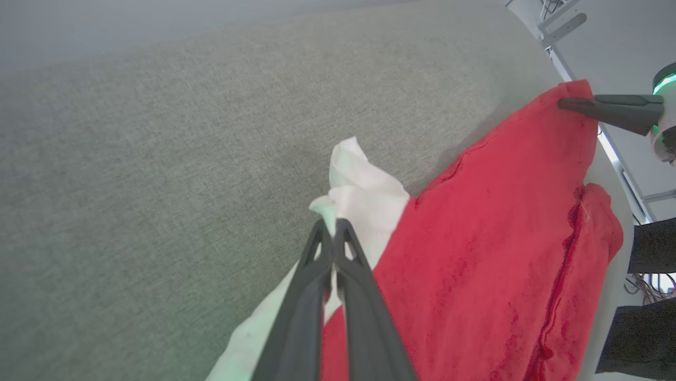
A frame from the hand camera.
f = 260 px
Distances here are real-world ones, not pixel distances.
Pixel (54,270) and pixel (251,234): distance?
~10.2cm
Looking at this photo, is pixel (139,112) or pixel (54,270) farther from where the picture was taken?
Pixel (139,112)
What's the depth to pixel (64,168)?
~14.7cm
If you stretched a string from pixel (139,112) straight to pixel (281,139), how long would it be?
~9.6cm
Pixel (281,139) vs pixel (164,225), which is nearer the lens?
Pixel (164,225)
